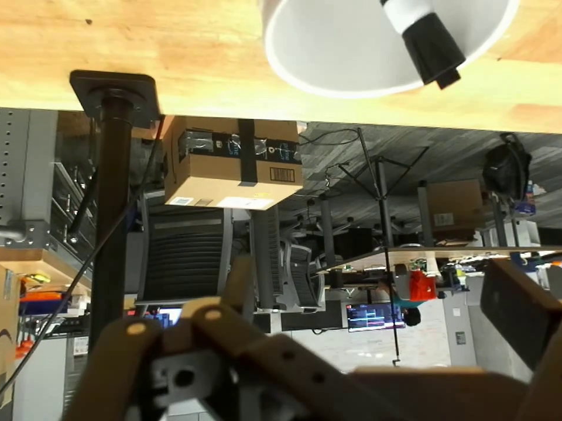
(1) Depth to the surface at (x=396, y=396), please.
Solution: 3.4 in
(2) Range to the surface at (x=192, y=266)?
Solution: 74.2 in
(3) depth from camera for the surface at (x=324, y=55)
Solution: 7.6 in
